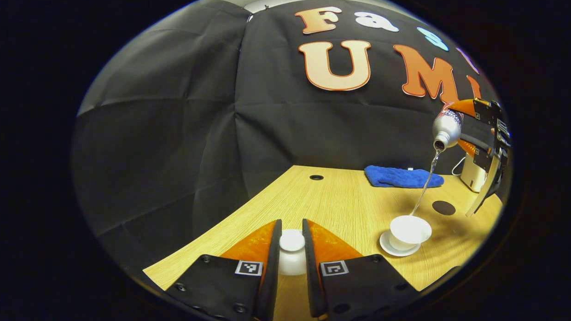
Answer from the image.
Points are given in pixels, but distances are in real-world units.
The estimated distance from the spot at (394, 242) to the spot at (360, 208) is 180 millimetres.
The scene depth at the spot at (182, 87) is 324 millimetres.
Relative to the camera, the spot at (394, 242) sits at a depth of 145 millimetres.
